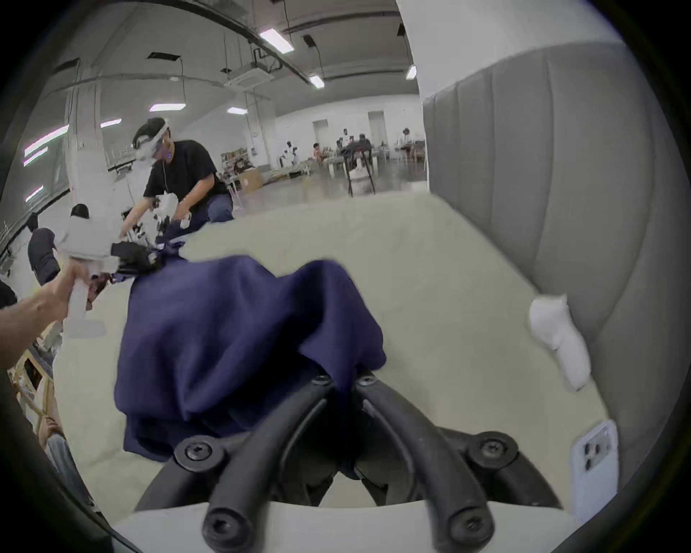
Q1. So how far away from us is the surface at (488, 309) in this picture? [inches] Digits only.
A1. 9.4

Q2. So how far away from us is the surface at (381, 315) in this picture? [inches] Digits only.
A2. 10.6

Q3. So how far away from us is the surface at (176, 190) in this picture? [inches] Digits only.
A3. 39.0

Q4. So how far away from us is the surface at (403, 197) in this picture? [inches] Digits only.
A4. 28.2

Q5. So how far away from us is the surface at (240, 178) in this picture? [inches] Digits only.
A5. 251.5

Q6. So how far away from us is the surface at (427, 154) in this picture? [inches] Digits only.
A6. 27.0

